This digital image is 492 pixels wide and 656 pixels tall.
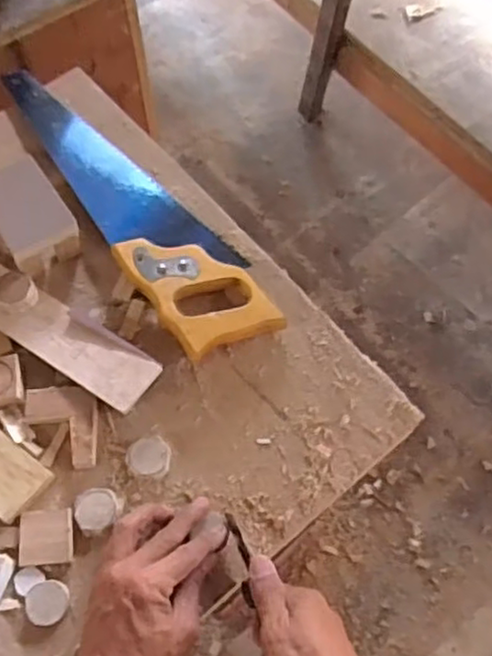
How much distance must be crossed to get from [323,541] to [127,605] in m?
0.883

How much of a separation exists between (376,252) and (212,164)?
0.450 metres

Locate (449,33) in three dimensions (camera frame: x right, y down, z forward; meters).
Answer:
(0.541, -0.782, 1.817)

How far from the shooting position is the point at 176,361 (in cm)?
59.9

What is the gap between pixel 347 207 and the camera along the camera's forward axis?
5.176ft

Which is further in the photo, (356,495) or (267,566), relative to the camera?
(356,495)

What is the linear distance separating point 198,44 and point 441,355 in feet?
3.277

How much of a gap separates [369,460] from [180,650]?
0.216m

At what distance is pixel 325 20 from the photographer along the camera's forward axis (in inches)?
56.23

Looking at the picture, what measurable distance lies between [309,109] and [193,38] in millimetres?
382

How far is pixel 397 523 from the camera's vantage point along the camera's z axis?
1.285 metres

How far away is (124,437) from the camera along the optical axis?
0.569 metres

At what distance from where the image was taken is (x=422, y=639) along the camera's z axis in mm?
1197

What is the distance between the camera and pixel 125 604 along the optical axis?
0.451 m

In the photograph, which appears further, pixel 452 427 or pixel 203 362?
pixel 452 427

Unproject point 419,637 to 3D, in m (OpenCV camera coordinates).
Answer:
(0.318, 0.566, 1.198)

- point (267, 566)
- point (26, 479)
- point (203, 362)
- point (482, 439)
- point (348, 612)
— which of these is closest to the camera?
point (267, 566)

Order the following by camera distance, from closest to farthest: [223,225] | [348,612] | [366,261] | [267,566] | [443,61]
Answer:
1. [267,566]
2. [223,225]
3. [348,612]
4. [366,261]
5. [443,61]

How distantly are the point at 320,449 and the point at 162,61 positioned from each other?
1.446 m

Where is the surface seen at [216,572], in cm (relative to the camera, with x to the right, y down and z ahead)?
(-2.4, 19.4, 52.0)

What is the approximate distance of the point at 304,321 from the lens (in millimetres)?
616

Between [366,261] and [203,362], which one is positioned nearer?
[203,362]

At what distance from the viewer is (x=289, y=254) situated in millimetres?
1529
